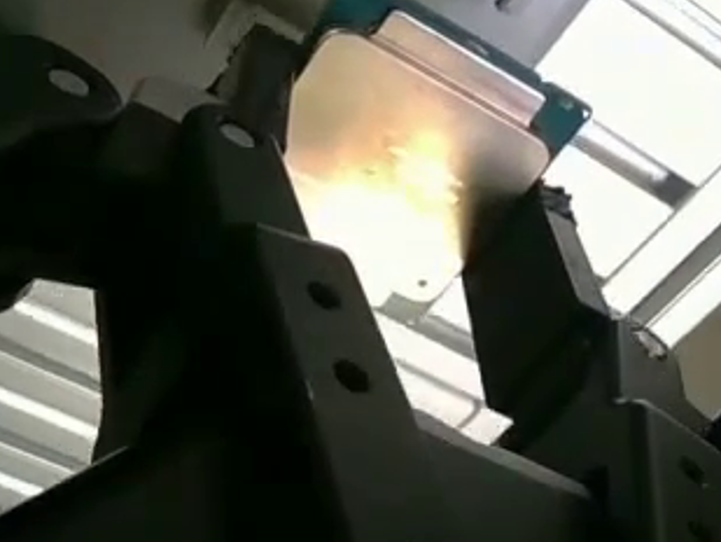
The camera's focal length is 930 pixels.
1. is pixel column 64, row 1 more distant from the lens than the cpu seen at column 407, row 160
Reply YES or NO.
YES
2. Using depth, how far is the cpu seen at column 407, row 160 from pixel column 143, row 386? In inches, please. Tell me briefly.
2.4 inches or so.
3. If I'm looking through this camera, how far away is pixel column 705, row 529? In inches, please. Answer in a sentence.
It's about 3.4 inches away.
4. What's the range from the camera to pixel column 143, row 386? In inches, please. Answer in a sentence.
It's 3.8 inches away.
5. What's the length of the vector from pixel column 64, row 1 to pixel column 458, row 274? In inches, please. Tell me briefly.
About 5.0 inches, straight-line.
